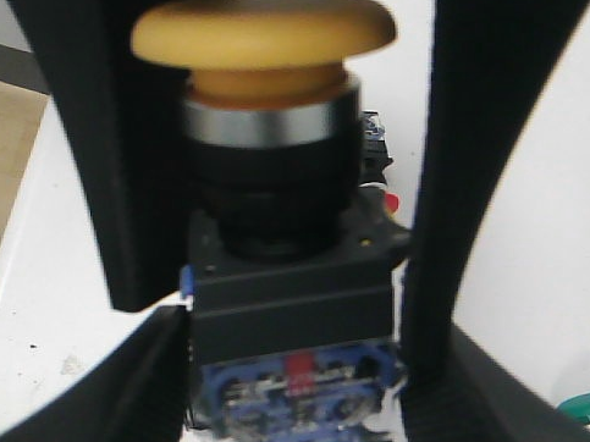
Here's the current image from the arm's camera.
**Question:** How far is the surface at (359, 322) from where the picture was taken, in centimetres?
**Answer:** About 10.3 centimetres.

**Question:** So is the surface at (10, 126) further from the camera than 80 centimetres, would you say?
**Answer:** Yes.

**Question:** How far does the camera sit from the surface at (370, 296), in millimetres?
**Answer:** It's 103 millimetres away.

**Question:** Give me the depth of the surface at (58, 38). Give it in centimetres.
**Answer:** Somewhere near 9.0 centimetres.

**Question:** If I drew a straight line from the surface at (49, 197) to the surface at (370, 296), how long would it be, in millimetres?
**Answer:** Straight line: 294 millimetres.

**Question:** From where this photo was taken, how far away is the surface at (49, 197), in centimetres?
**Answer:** 35.1 centimetres, roughly.

